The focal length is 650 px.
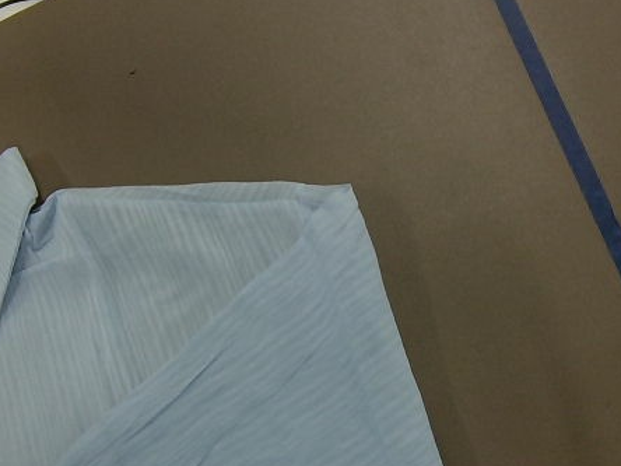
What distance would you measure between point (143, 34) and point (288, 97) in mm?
108

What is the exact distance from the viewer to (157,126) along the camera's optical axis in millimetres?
391

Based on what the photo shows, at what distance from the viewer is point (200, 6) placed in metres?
0.41

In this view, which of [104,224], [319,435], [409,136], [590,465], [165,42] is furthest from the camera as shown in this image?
[165,42]

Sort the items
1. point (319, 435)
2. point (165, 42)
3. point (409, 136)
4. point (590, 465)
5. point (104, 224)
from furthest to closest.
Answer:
point (165, 42), point (104, 224), point (409, 136), point (319, 435), point (590, 465)

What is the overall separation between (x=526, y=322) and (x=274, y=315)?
12.7cm

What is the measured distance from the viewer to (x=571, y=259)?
0.31 meters

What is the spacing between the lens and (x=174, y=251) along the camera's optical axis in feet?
1.20

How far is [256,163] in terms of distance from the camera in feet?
1.21

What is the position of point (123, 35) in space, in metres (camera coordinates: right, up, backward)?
(-0.117, 0.123, -0.413)

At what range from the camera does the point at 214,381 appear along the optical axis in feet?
1.12

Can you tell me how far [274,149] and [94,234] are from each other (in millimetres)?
117

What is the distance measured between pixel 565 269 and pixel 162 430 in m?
0.22

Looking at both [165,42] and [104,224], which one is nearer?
[104,224]

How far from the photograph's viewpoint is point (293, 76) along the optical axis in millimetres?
377

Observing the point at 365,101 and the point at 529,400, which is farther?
the point at 365,101

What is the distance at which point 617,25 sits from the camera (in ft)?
1.11

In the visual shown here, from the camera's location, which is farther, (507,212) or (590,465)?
(507,212)

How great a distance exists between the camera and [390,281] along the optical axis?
0.33 m

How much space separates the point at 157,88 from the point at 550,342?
0.27 meters

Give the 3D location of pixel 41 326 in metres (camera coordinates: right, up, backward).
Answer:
(-0.157, -0.055, -0.375)

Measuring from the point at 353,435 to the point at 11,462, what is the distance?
0.642 ft

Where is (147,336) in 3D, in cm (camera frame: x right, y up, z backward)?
(-9.1, -5.8, -35.8)
